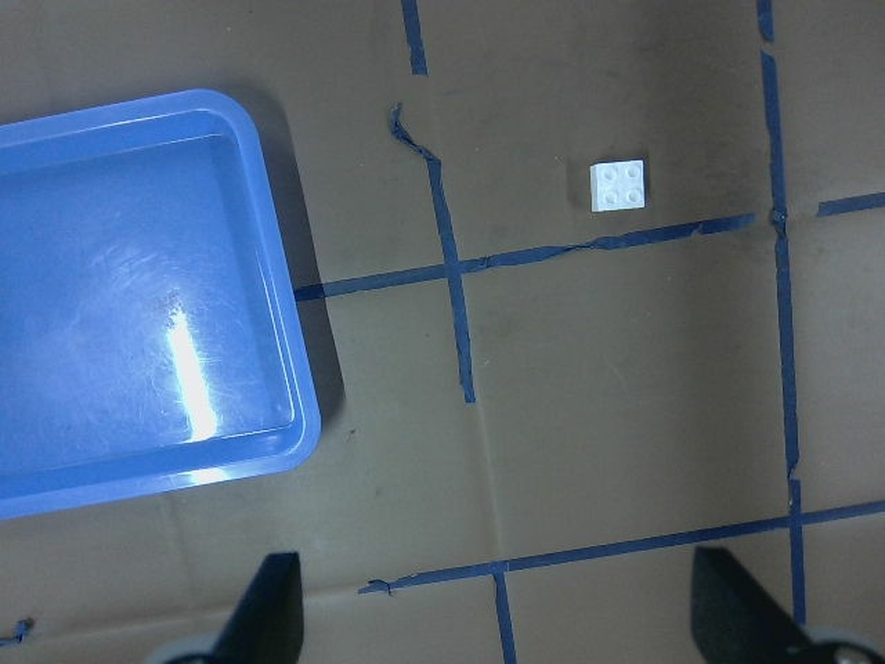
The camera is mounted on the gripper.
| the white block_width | 35 mm |
